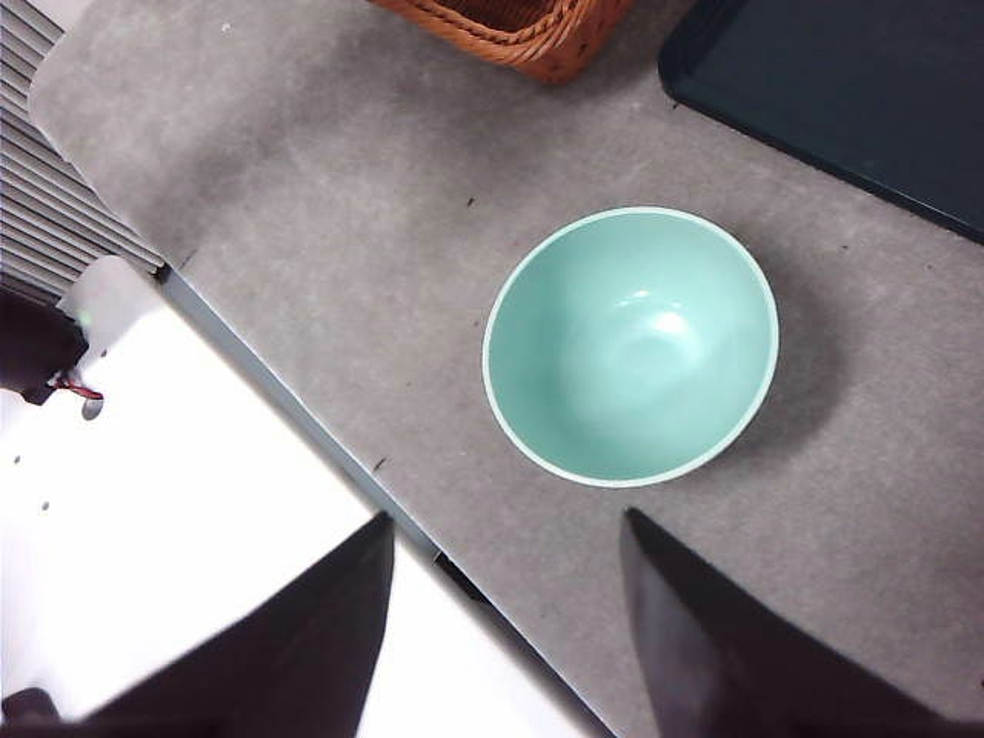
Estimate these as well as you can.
State the up/down offset of the black tray at pixel (866, 88) from the gripper's pointing line in the gripper's own frame. I need it in centimeters. -> 7.6 cm up
how much further forward from fingertips to the teal bowl at pixel (631, 349)
I need it in centimeters. -> 20.9 cm
how much further forward from fingertips to the black tray at pixel (866, 88)
I need it in centimeters. -> 24.9 cm
Am I to the right of the black tray at pixel (866, 88), meaning I should slide left? -> no
The teal bowl at pixel (631, 349): left or right of the hand? -> right
